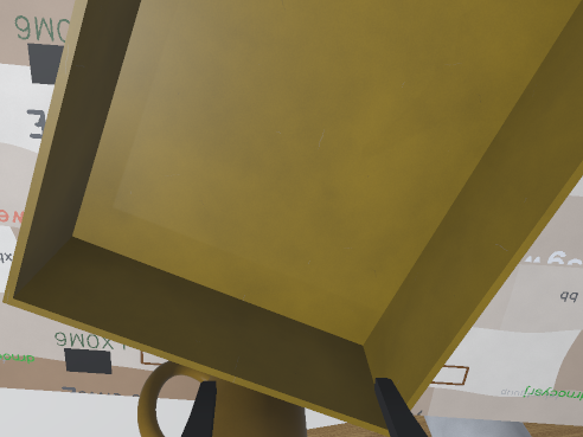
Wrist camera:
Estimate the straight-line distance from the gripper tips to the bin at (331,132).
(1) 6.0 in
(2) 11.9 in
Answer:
(1)
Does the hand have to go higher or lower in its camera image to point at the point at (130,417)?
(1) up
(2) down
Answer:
(2)
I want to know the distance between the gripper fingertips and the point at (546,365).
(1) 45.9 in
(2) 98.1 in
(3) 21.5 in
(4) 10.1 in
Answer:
(4)
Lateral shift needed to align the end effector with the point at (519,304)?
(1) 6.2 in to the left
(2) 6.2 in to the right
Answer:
(2)
